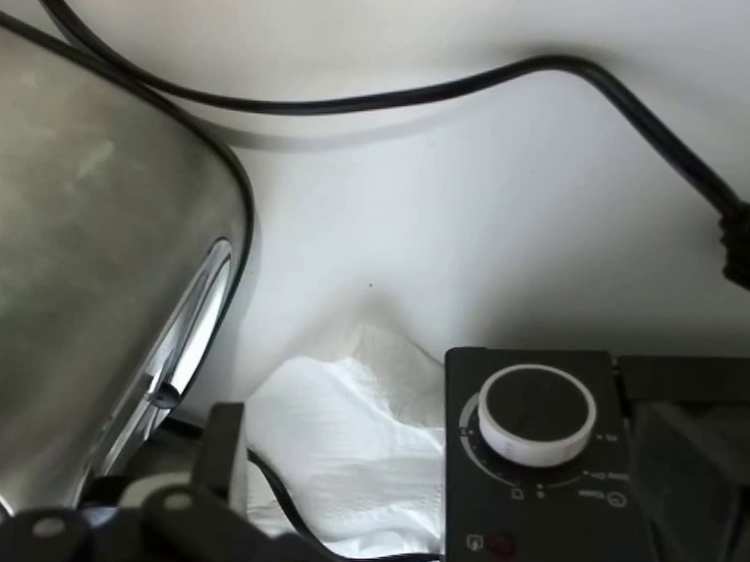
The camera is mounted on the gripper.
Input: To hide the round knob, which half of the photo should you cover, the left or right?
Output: right
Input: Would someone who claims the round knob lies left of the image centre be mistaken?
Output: yes
